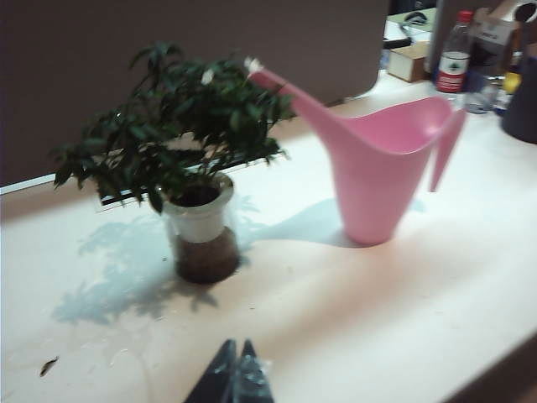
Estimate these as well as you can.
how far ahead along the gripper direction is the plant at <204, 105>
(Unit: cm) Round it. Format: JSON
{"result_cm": 32}
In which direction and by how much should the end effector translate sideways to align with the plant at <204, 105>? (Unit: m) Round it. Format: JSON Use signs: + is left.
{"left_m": 0.07}
